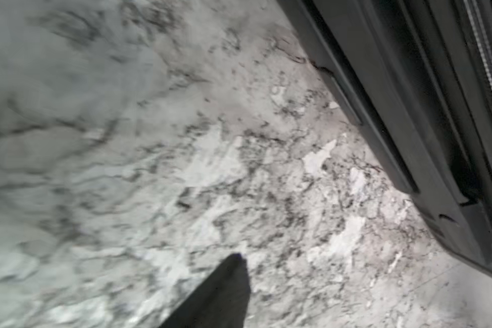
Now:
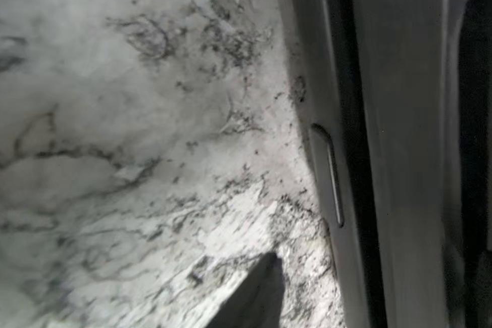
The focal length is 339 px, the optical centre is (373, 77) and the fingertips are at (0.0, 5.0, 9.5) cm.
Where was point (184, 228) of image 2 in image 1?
[159, 169]
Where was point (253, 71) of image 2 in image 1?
[179, 33]
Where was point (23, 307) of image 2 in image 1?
[47, 239]
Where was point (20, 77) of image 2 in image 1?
out of view
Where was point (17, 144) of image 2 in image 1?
out of view
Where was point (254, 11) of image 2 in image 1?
out of view
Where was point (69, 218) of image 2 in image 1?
[57, 173]
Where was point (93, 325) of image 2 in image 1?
[106, 246]
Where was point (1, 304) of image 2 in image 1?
[29, 238]
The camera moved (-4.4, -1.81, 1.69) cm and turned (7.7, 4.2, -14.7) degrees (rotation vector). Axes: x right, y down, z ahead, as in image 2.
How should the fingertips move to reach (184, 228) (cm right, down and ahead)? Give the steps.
In image 1: (159, 169)
Lens distortion: small
With the camera's turn undone = (159, 169) rotated by (-7.7, -4.2, 14.7) degrees = (89, 159)
Shift in x = 89 - 184 = -95 px
Pixels from centre = 89 - 373 = -284 px
Depth = (focal length × move right - pixels from centre × move ahead) / shift = (339 × (-4.4) - (-284) × 1.69) / (-95) = (-1491.6 - (-479.96)) / (-95) = -1011.64 / (-95) = 10.6 cm
Right of the camera ≈ -5.9 cm
Down from the camera ≈ 4.4 cm
From the fingertips = (right, down, depth) - fingertips = (-5.9, 4.4, 10.6) - (0.0, 5.0, 9.5) = (-5.9, -0.6, 1.1) cm
Would the fingertips close on that exact spot? no
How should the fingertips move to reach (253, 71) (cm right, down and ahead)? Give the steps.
In image 1: (179, 33)
Lens distortion: small
With the camera's turn undone = (179, 33) rotated by (-7.7, -4.2, 14.7) degrees = (161, 25)
Shift in x = 161 - 253 = -92 px
Pixels from centre = 161 - 373 = -212 px
Depth = (focal length × move right - pixels from centre × move ahead) / shift = (339 × (-4.4) - (-212) × 1.69) / (-92) = (-1491.6 - (-358.28)) / (-92) = -1133.32 / (-92) = 12.3 cm
Right of the camera = (x - centre x) × depth / focal length = (253 - 373) × 12.3 / 339 = -4.4 cm
Down from the camera = (y - centre y) × depth / focal length = (71 - 77) × 12.3 / 339 = -0.2 cm
From the fingertips = (right, down, depth) - fingertips = (-4.4, -0.2, 12.3) - (0.0, 5.0, 9.5) = (-4.4, -5.2, 2.8) cm
Would the fingertips close on that exact spot? no
